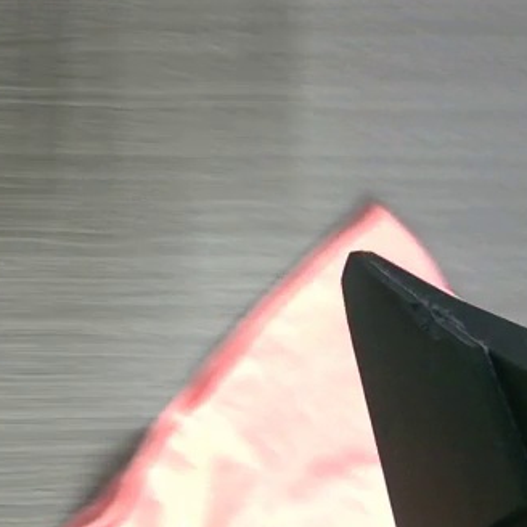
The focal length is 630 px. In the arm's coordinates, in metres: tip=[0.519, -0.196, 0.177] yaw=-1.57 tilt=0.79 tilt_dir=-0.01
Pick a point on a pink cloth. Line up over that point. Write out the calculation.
Pink cloth: pixel (257, 469)
Spot straight below the gripper: (168, 191)
Gap right in the image ≈ 0.047 m
Gap up in the image ≈ -0.145 m
Image right, in the arm's axes = (cos(yaw), sin(yaw)) = (cos(-1.57), sin(-1.57)) = (0.001, -1.000)
Image up, in the arm's axes = (-sin(yaw), cos(yaw)) = (1.000, 0.001)
Move = gap right × image right + gap up × image up = 0.047 × (0.001, -1.000) + (-0.145) × (1.000, 0.001) = (-0.145, -0.047) m
Goal = tip + move = (0.519, -0.196) + (-0.145, -0.047) = (0.374, -0.243) m
Distance to move = √((-0.145)² + (-0.047)²) = 0.152 m
Lined up already (within 0.02 m)? 0.152 ≥ 0.02, so no
